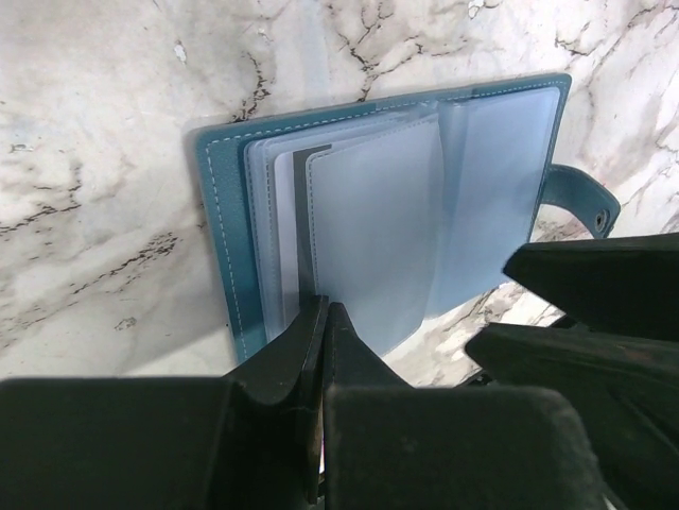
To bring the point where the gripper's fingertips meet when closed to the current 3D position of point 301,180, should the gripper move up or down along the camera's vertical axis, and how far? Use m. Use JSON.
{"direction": "up", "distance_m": 0.043}

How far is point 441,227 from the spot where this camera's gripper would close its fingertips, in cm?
6.2

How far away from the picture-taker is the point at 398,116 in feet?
0.456

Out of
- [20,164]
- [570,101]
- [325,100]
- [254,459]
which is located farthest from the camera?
[570,101]

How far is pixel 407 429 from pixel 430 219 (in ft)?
0.457

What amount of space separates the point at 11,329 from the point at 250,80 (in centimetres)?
9.4

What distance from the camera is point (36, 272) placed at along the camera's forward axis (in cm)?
10.8

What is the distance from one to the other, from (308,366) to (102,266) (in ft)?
0.230

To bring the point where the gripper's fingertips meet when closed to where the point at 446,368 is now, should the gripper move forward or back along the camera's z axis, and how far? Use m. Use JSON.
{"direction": "forward", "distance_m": 0.103}

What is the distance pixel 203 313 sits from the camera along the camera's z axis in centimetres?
14.2

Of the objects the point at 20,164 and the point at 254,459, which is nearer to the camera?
the point at 254,459

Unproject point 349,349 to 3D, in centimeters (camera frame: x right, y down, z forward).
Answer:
(0.2, 2.1, 9.7)

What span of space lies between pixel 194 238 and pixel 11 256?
45mm

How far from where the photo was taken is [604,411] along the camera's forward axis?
0.103 m

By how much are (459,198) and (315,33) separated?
8.6 centimetres

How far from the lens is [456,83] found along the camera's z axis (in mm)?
150

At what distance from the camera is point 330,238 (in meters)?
0.140

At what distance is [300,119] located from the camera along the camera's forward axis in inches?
4.86

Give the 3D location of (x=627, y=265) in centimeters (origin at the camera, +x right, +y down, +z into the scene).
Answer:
(8.8, 0.2, 12.7)

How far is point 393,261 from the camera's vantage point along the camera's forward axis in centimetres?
16.3

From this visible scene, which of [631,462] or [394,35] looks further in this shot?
[394,35]

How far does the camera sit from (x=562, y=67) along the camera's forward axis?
17.6 centimetres

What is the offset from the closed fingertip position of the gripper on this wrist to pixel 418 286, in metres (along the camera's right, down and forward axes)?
(0.039, -0.007, 0.032)

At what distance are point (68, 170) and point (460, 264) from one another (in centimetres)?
15.3

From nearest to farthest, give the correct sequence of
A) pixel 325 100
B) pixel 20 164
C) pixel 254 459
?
1. pixel 254 459
2. pixel 20 164
3. pixel 325 100

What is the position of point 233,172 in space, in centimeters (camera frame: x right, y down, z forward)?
(-3.1, -2.5, 11.9)

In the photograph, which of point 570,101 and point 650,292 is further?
point 570,101
